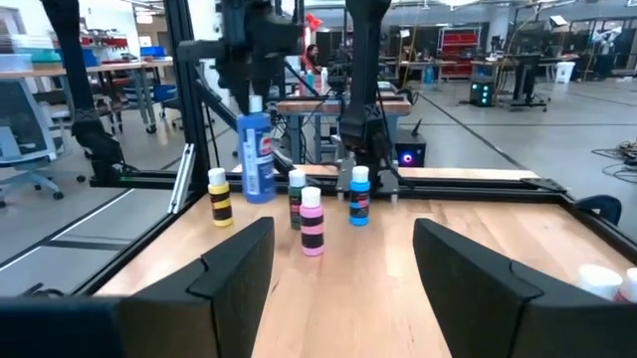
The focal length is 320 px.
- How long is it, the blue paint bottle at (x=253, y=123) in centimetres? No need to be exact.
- 16cm
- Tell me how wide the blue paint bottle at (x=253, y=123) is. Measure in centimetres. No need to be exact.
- 5cm
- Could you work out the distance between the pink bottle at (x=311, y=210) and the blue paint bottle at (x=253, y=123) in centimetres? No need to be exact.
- 15cm
